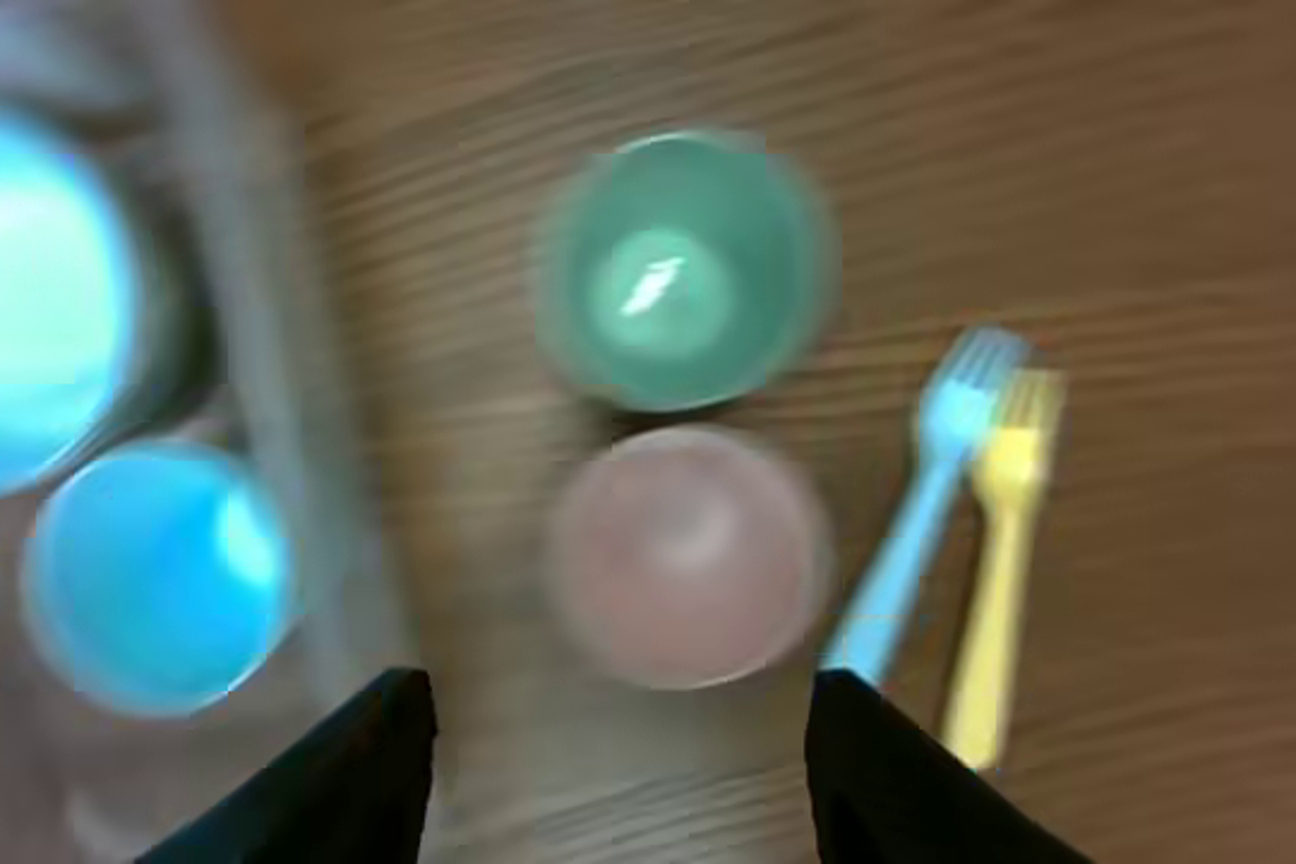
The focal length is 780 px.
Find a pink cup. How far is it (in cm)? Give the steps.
Pixel: (682, 553)
Opposite edges: (663, 431), (710, 684)
Size in the image = sqrt((710 - 663)^2 + (684 - 431)^2) = 257 px
Real size ≈ 7.6 cm
Depth = focal length * real size / size in the image = 780 * 7.6 / 257 = 23.1 cm
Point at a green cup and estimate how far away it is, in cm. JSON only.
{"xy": [682, 272], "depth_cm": 29.6}
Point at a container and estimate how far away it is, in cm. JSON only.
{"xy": [238, 286], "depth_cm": 30.3}
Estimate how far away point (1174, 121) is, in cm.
29.4
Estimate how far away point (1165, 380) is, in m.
0.303
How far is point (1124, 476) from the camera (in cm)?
30.6
